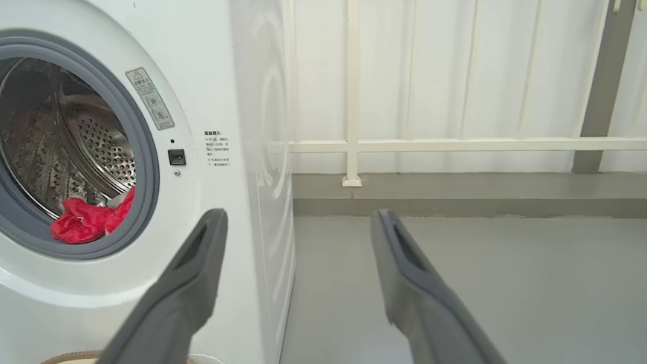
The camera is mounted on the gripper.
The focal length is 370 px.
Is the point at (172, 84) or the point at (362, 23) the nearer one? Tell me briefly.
The point at (172, 84), I think.
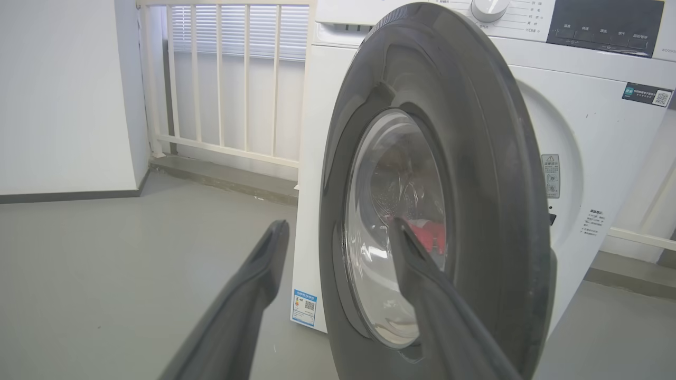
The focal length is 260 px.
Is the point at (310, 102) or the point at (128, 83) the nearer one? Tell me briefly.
The point at (310, 102), I think.
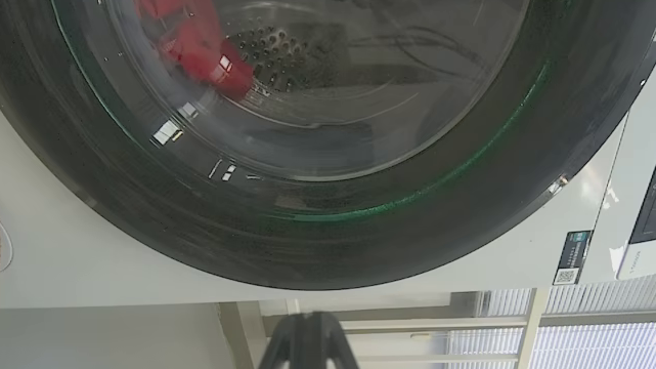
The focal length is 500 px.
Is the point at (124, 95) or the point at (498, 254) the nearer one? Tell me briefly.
The point at (124, 95), I think.
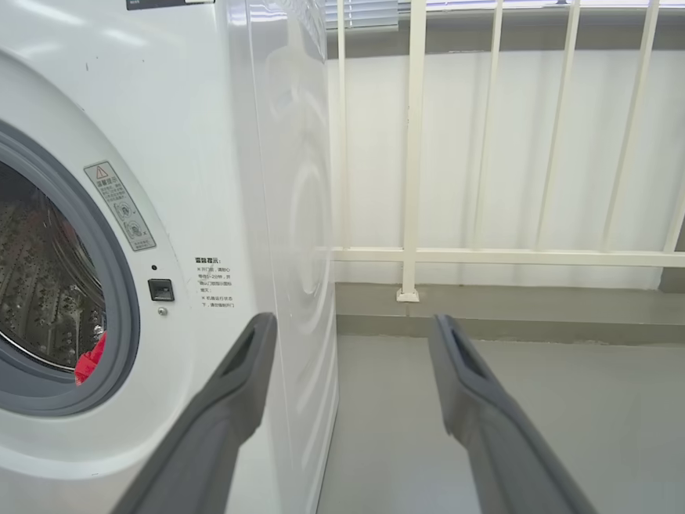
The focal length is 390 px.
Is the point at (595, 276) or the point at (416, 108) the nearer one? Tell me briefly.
The point at (416, 108), I think.
